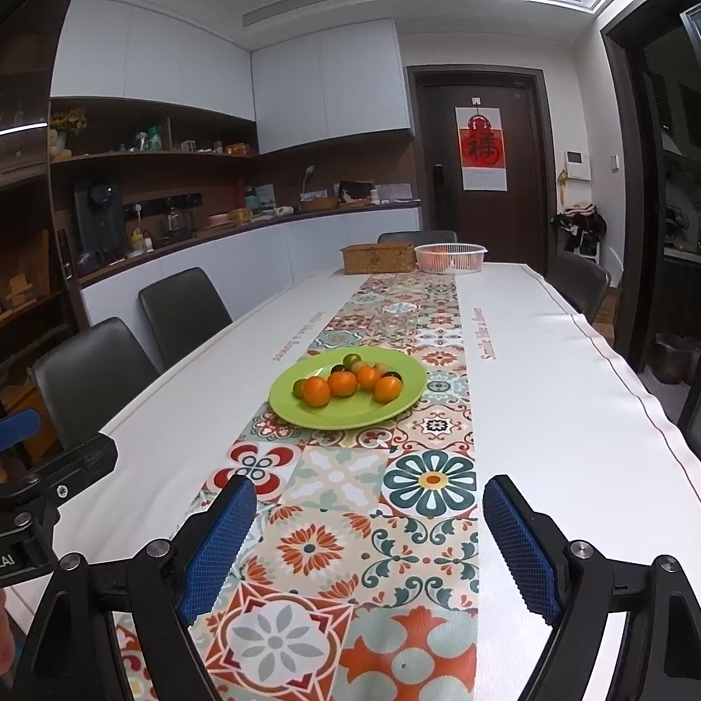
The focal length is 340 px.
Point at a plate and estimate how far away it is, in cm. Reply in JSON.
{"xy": [344, 413], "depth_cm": 44.1}
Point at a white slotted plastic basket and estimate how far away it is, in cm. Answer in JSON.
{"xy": [434, 257], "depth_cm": 111.9}
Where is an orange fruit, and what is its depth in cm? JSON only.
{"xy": [316, 393], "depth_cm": 44.1}
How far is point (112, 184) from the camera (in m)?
1.06
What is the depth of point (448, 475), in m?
0.33
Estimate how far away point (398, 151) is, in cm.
197.1
